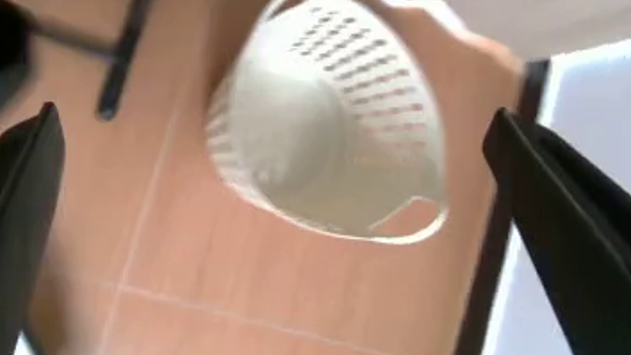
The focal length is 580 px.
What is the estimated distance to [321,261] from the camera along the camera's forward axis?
4.271 ft

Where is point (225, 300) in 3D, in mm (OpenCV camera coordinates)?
(-191, 255, 1205)

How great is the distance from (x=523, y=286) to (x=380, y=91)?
0.571 meters

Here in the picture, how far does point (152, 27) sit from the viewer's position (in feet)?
3.765

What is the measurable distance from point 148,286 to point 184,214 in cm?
15.9

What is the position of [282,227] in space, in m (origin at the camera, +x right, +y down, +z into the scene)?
(-0.076, 0.106, 1.263)

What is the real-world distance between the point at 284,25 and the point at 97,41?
15.11 inches

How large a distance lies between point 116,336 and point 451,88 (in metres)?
0.927

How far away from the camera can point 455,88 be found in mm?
1411

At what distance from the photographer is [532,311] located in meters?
1.321

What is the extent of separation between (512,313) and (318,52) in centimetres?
72.5

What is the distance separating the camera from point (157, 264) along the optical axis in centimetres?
114.3

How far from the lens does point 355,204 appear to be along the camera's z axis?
108.9 centimetres

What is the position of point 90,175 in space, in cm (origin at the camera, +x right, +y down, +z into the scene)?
(-44.2, -0.4, 108.7)

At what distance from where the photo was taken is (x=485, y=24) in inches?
52.48

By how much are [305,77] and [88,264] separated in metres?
0.572

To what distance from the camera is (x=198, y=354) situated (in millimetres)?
1177

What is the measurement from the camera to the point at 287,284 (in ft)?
4.155
